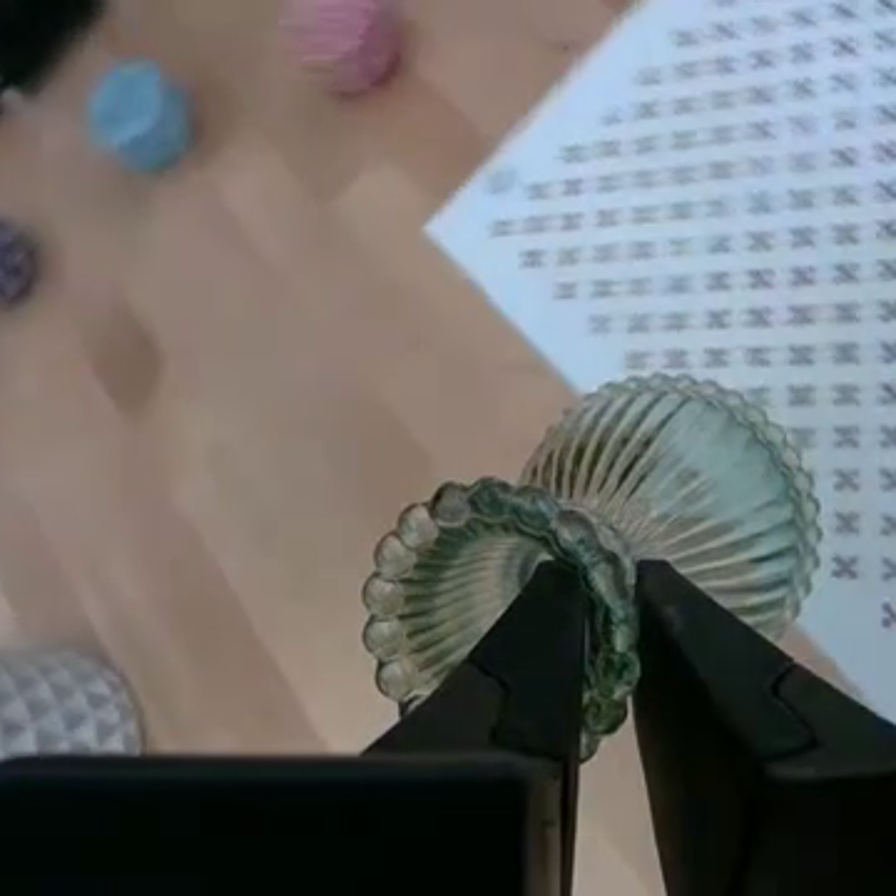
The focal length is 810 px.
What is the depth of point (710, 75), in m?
0.253
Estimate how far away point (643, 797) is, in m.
0.368
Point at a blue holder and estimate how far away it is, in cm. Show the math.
Location: (138, 113)
Endpoints: (103, 82), (178, 157)
Size in pixels = √((178 − 103)² + (157 − 82)²) = 106 px
Actual size ≈ 6.6 cm
Depth = focal length × actual size / size in pixels = 810 × 6.6 / 106 = 50.4 cm
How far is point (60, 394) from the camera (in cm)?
54.4
